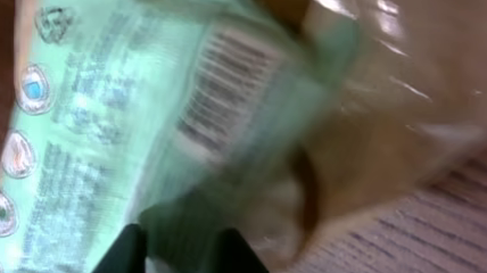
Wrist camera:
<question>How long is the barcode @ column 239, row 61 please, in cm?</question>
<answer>2.9 cm or so.</answer>
